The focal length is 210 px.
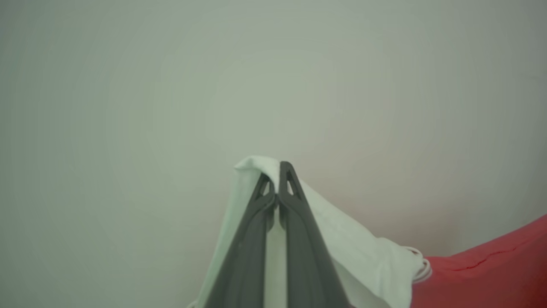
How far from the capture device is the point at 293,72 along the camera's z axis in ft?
0.92

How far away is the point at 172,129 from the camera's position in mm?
254

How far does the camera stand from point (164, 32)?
9.73 inches

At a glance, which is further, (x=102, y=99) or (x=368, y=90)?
(x=368, y=90)

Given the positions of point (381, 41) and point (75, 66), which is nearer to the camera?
point (75, 66)

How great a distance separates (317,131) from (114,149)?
25.8 cm

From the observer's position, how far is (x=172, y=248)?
0.25 m

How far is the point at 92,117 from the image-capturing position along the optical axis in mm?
230

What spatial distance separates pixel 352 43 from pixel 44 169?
0.39 metres

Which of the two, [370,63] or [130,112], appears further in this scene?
[370,63]

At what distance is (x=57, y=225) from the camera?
0.21m

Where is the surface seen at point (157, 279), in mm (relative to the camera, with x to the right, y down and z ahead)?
(-147, 147, 256)

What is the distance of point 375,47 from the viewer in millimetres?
288

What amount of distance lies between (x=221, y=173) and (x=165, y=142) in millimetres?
77

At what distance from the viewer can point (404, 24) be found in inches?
11.17

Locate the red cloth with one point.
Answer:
(491, 273)

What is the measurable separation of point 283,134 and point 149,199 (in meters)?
0.19

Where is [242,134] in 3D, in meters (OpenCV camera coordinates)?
(-0.042, -0.040, 0.283)
